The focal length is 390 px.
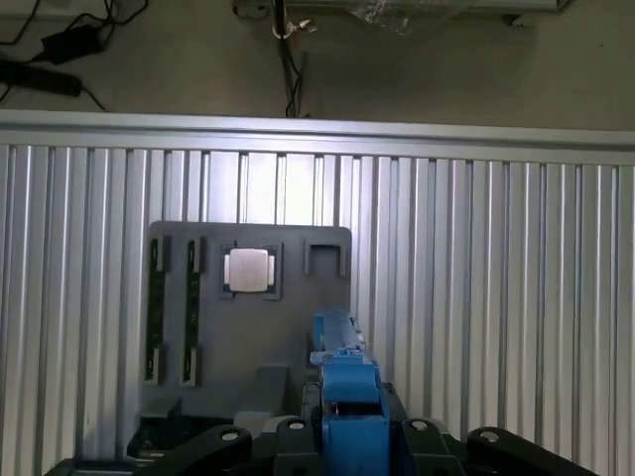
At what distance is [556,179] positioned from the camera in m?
0.415

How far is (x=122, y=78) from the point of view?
1234 mm

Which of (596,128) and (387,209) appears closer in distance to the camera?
(387,209)

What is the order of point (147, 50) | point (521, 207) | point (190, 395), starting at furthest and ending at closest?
1. point (147, 50)
2. point (521, 207)
3. point (190, 395)

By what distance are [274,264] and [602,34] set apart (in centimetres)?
154.1

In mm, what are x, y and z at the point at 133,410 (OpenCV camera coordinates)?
(-187, 171, 395)

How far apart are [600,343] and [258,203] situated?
39.1cm

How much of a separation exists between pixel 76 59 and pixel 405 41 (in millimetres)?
1054

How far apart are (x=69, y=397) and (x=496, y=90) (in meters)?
1.378

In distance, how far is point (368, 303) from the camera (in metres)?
0.404

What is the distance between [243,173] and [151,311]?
0.165 metres

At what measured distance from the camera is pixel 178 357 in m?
0.387

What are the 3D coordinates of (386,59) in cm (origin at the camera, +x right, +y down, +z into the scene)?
(22.6, -59.2, 125.9)

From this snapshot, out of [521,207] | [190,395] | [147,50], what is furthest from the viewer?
[147,50]

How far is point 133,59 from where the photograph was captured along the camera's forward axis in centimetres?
123.7

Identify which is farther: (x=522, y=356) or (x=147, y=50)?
(x=147, y=50)

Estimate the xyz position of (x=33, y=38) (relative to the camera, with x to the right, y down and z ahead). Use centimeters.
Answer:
(-89.5, -64.6, 122.0)

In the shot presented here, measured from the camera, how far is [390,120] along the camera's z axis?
1.249m

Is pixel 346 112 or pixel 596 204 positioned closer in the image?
pixel 596 204

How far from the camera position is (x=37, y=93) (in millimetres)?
1221

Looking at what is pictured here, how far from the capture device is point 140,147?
0.401 meters

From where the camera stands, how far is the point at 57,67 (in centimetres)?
122.5

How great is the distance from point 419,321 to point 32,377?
1.312 feet
